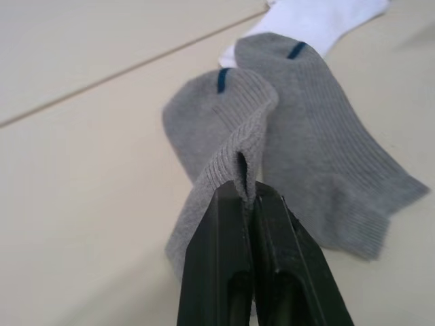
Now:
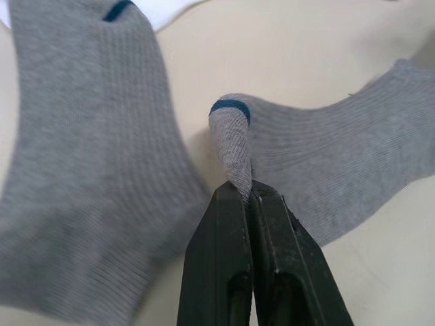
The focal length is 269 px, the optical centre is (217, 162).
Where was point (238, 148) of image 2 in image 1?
moved
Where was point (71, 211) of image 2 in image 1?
[327, 178]
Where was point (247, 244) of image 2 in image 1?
on the gripper
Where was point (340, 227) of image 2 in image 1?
out of view
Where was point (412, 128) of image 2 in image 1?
out of view
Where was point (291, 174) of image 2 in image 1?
out of view
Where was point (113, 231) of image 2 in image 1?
[358, 189]
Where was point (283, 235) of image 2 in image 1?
on the gripper
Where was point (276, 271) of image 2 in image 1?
on the gripper
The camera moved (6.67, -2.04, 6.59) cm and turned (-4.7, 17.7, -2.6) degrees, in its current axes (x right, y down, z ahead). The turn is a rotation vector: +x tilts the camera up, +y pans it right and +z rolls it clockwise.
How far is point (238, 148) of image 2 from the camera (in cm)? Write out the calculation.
Match in image 1: it moved, so can't triangulate
Estimated depth ≈ 8.9 cm
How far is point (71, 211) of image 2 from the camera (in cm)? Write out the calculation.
Match in image 1: (327, 178)
Lens distortion: small
Without the rotation = (327, 178) rotated by (4.7, -17.7, 2.6) degrees = (238, 158)
Disparity in x = 238 - 71 = 167 px
Pixels from centre = 238 - 217 = 21 px
Depth = (focal length * move right - pixels from centre * move ahead) / disparity = (269 * 6.67 - 21 * 6.59) / 167 = (1794.23 - 138.39) / 167 = 1655.84 / 167 = 9.9 cm
